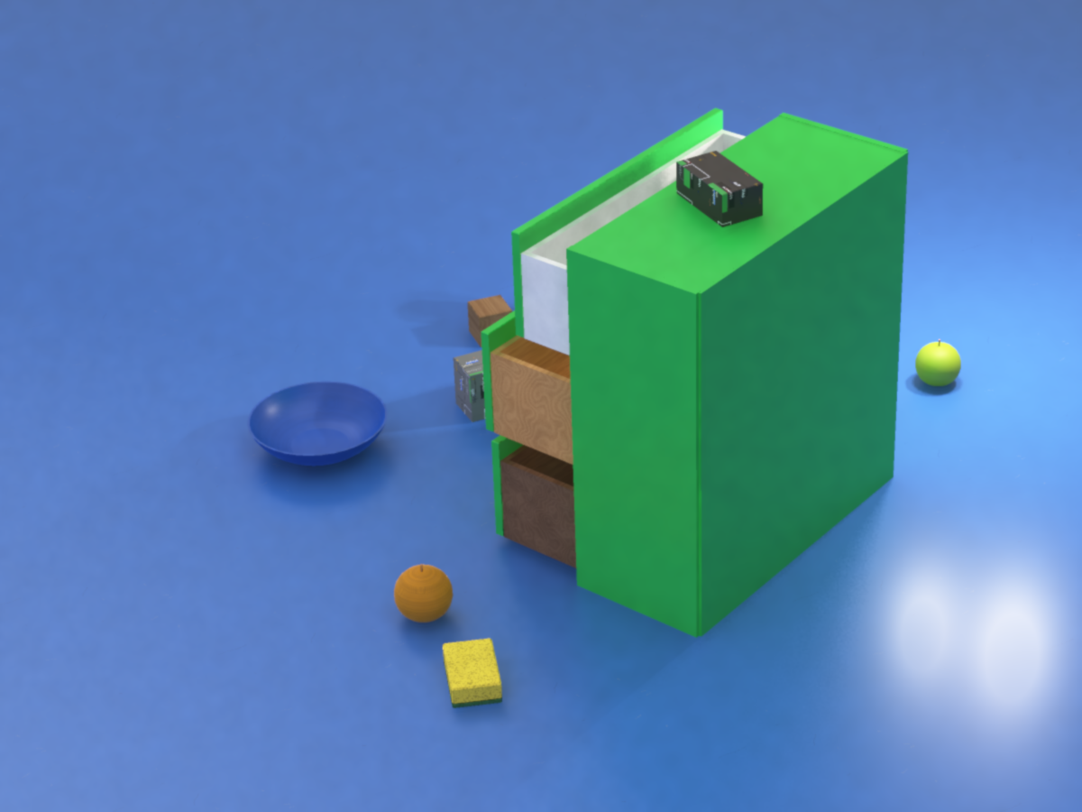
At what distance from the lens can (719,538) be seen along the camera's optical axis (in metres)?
3.15

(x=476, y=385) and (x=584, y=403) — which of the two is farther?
(x=476, y=385)

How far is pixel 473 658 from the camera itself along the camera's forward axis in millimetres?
3125

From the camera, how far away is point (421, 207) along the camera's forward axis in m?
4.21

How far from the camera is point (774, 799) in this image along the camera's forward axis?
2.93m

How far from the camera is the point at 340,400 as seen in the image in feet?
11.97

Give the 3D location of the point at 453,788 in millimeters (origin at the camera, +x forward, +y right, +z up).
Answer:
(2965, -100, -439)

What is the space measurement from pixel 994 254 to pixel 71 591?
60.89 inches

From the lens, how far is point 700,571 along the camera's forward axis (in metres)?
3.15

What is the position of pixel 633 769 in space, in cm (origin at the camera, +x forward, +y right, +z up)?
(298.4, 10.7, -41.9)

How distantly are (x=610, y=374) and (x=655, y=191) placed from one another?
0.32 m

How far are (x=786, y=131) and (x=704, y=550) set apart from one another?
560 mm

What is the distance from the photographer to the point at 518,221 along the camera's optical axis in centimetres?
415.1

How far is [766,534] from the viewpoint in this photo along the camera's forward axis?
10.655 ft

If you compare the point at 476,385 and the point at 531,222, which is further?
the point at 476,385

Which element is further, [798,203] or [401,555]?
[401,555]

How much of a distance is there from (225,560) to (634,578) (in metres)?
0.55

